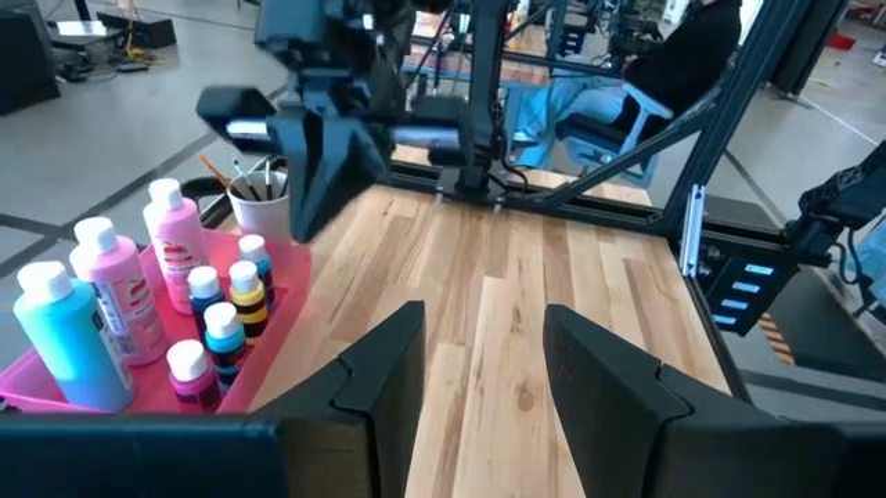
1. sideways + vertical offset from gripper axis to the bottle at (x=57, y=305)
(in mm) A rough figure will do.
left: 311, down: 100
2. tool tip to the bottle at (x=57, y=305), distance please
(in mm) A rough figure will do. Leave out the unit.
388
